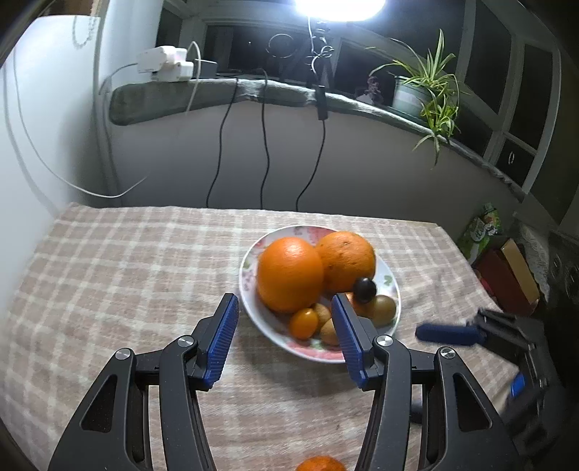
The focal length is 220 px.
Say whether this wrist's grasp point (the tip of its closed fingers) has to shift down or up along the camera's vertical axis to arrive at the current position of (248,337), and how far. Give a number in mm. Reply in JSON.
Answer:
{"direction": "down", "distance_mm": 57}

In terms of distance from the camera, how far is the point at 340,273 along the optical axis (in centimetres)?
21.6

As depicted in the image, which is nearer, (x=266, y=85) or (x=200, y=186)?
(x=266, y=85)

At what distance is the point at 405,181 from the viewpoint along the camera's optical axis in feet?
1.648

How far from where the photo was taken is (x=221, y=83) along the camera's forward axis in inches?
12.74

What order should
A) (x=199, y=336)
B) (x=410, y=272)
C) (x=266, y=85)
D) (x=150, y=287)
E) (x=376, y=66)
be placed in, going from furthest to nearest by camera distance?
(x=376, y=66)
(x=266, y=85)
(x=410, y=272)
(x=150, y=287)
(x=199, y=336)

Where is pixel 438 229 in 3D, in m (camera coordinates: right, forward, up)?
(0.351, 0.426, 0.026)

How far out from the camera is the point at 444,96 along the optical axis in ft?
1.073

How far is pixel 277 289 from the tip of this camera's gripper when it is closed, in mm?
54

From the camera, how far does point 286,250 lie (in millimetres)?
196

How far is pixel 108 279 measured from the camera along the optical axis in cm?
20.3

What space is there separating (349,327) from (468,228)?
0.894m

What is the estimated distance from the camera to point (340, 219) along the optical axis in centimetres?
37.9

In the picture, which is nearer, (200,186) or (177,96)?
(177,96)

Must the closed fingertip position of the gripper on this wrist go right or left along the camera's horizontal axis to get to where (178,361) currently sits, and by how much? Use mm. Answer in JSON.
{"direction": "left", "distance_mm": 37}

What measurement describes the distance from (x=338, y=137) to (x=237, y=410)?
0.470 m

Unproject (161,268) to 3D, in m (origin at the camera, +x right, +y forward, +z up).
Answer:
(-0.148, 0.237, -0.033)

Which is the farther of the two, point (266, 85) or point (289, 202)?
point (289, 202)

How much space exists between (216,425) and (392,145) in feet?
1.851

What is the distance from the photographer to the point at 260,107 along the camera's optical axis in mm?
360

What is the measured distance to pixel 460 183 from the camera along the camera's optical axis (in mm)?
520

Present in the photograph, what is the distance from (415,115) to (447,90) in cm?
12.3

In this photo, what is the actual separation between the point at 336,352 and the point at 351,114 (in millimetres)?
419

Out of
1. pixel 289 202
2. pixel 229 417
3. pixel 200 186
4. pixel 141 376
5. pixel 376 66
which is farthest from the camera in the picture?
pixel 376 66

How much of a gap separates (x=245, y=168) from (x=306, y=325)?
0.357 metres

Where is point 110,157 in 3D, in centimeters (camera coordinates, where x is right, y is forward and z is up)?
(-40.5, 37.3, 19.3)

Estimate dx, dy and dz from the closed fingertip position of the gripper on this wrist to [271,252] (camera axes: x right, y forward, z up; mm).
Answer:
(-12, 67, 25)
